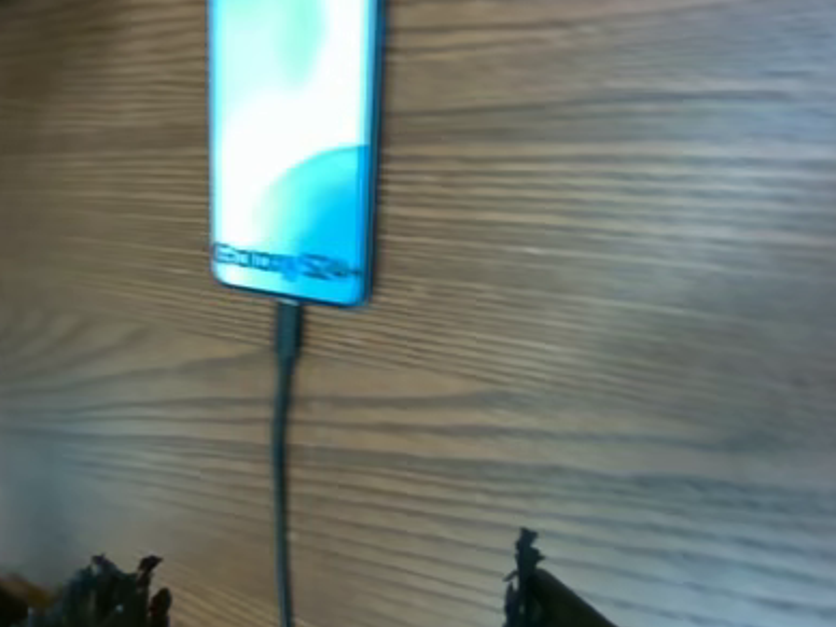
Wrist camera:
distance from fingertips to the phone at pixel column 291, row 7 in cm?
around 21.3 centimeters
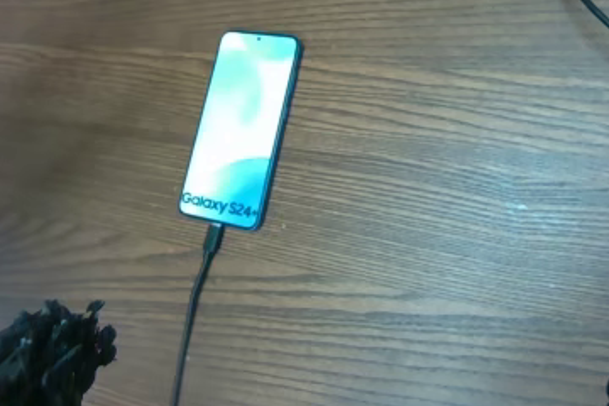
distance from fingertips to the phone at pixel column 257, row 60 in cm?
around 37.6 centimeters
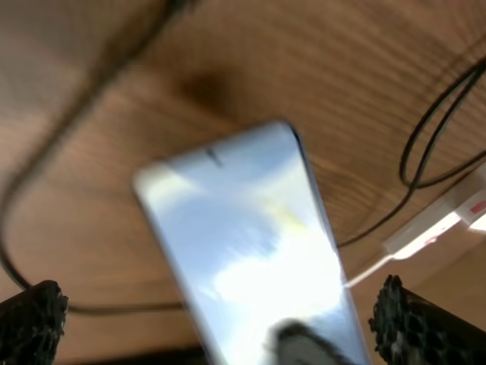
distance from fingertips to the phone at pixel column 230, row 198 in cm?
around 5.6 centimeters
